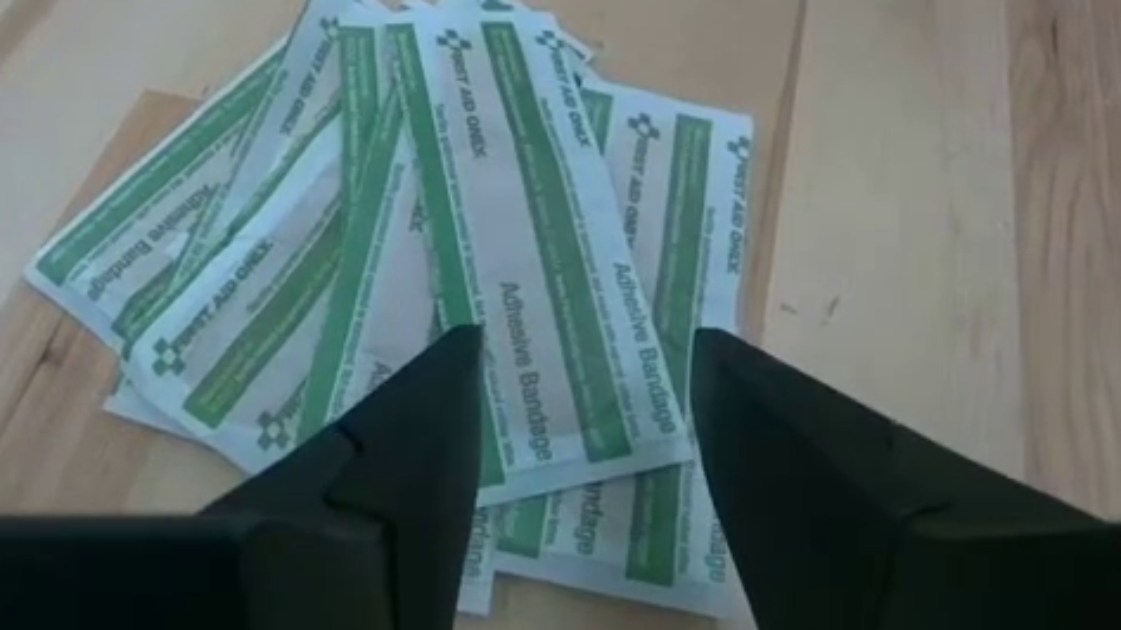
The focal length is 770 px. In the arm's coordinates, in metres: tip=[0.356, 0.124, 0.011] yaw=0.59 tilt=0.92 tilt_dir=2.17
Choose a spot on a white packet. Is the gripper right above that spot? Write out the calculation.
White packet: pixel (532, 273)
Going straight down, the gripper lands at: (582, 404)
Offset right in the picture ≈ -0.007 m
Offset up in the picture ≈ 0.023 m
Picture right, in the arm's axes = (cos(yaw), sin(yaw)) = (cos(0.59), sin(0.59)) = (0.831, 0.556)
Picture up, in the arm's axes = (-sin(yaw), cos(yaw)) = (-0.556, 0.831)
Move = offset right × picture right + offset up × picture up = -0.007 × (0.831, 0.556) + 0.023 × (-0.556, 0.831) = (-0.019, 0.015) m
Target = tip + move = (0.356, 0.124) + (-0.019, 0.015) = (0.337, 0.139) m
Length of the move = √((-0.019)² + 0.015²) = 0.024 m
Lined up (within 0.02 m)? 0.024 ≥ 0.02, so no
